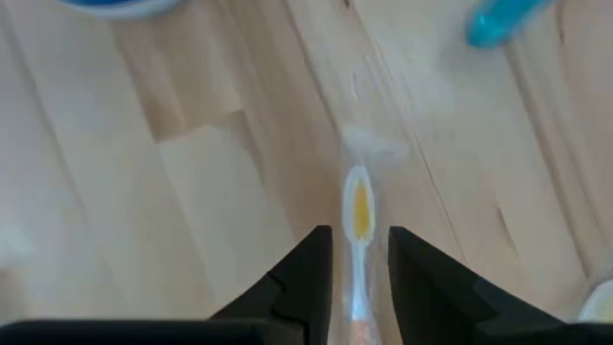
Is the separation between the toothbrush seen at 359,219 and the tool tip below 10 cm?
yes

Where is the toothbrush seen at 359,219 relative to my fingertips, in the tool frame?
0.5 cm to the right, 2.1 cm down, 5.5 cm forward

